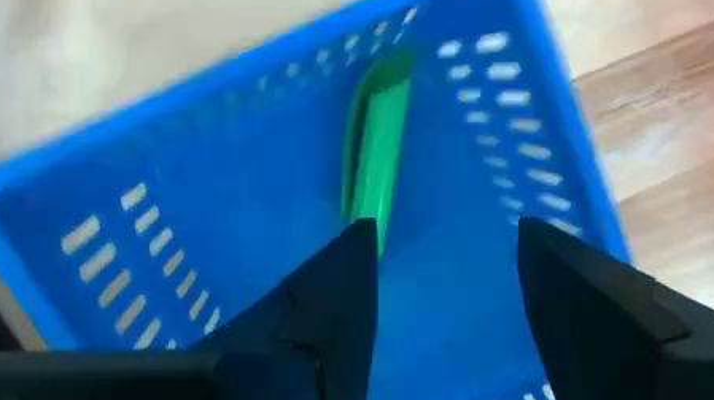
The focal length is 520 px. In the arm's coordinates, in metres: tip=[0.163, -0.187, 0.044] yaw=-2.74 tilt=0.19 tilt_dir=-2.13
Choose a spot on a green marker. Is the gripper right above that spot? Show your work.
Green marker: pixel (379, 142)
Going straight down, the gripper lands at: (398, 161)
Gap right in the picture ~ -0.008 m
Gap up in the picture ~ 0.010 m
Picture right, in the arm's axes = (cos(yaw), sin(yaw)) = (cos(-2.74), sin(-2.74)) = (-0.920, -0.391)
Picture up, in the arm's axes = (-sin(yaw), cos(yaw)) = (0.391, -0.920)
Move = gap right * picture right + gap up * picture up = -0.008 * (-0.920, -0.391) + 0.010 * (0.391, -0.920) = (0.011, -0.006) m
Target = tip + move = (0.163, -0.187) + (0.011, -0.006) = (0.174, -0.193) m
Distance to move = sqrt(0.011**2 + (-0.006)**2) = 0.013 m
Lined up (within 0.02 m)? 0.013 < 0.02, so yes
